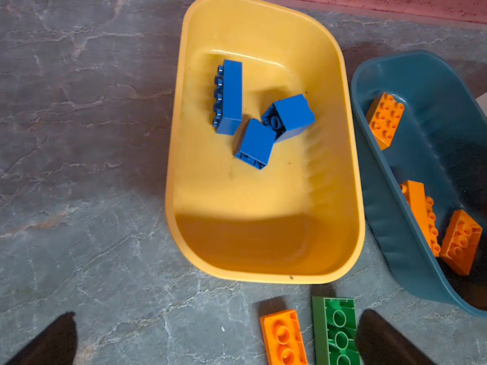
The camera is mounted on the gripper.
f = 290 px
Horizontal move in the image needed to bring the upturned orange brick at <286, 358> to the teal tub at <450, 142>: right.
To line up with the yellow tub at <253, 221>, the gripper should sidestep right.
On the horizontal axis of the image, the upturned green brick at <338, 340> is positioned relative to the gripper on the right.
The upturned orange brick at <286, 358> is the target; the vertical direction the yellow tub at <253, 221> needs to travel in the image is down.
